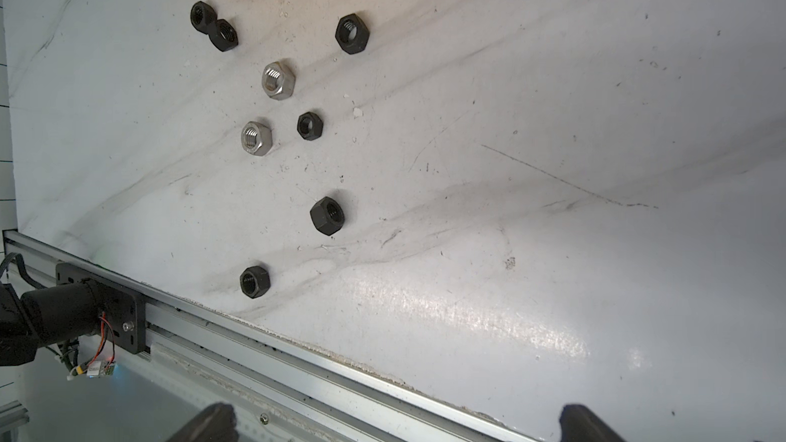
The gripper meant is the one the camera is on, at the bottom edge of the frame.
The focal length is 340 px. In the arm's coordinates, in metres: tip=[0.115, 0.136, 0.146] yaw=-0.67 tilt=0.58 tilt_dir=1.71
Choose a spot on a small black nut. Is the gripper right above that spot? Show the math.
Small black nut: at (255, 279)
Going straight down, the gripper lands at: (489, 300)
Error right in the image ≈ -0.198 m
Error up in the image ≈ -0.005 m, after correcting for the viewing angle (in raw pixels, the point is above the landing spot)
Image right, in the arm's axes = (cos(yaw), sin(yaw)) = (cos(-0.67), sin(-0.67)) = (0.784, -0.621)
Image up, in the arm's axes = (-sin(yaw), cos(yaw)) = (0.621, 0.784)
Move = error right × image right + error up × image up = -0.198 × (0.784, -0.621) + (-0.005) × (0.621, 0.784) = (-0.158, 0.119) m
Target = tip + move = (0.115, 0.136) + (-0.158, 0.119) = (-0.043, 0.255) m
Distance to move = √((-0.158)² + 0.119²) = 0.198 m
Lined up (within 0.02 m)? 0.198 ≥ 0.02, so no
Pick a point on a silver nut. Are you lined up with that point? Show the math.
Silver nut: at (255, 135)
Going straight down, the gripper lands at: (489, 300)
Error right in the image ≈ -0.200 m
Error up in the image ≈ 0.111 m
Image right, in the arm's axes = (cos(yaw), sin(yaw)) = (cos(-0.67), sin(-0.67)) = (0.784, -0.621)
Image up, in the arm's axes = (-sin(yaw), cos(yaw)) = (0.621, 0.784)
Move = error right × image right + error up × image up = -0.200 × (0.784, -0.621) + 0.111 × (0.621, 0.784) = (-0.088, 0.211) m
Target = tip + move = (0.115, 0.136) + (-0.088, 0.211) = (0.027, 0.347) m
Distance to move = √((-0.088)² + 0.211²) = 0.229 m
Lined up (within 0.02 m)? 0.229 ≥ 0.02, so no
